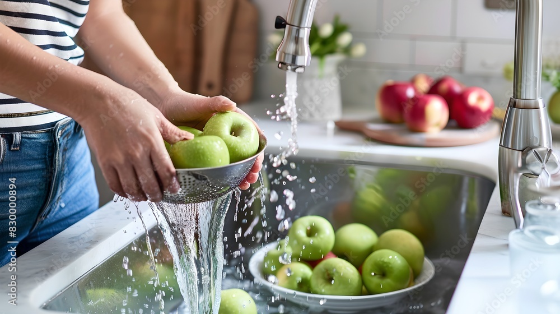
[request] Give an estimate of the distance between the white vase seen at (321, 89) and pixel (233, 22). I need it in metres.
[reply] Looks like 0.291 m.
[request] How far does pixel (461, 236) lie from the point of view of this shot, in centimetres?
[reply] 152.4 cm.
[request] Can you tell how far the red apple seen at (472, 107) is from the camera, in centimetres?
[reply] I'd estimate 171.1 cm.
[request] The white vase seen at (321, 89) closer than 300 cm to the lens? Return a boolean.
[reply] True
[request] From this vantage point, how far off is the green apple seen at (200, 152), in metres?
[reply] That's 1.055 m.
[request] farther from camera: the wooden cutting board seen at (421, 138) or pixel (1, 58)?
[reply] The wooden cutting board seen at (421, 138) lies farther out.
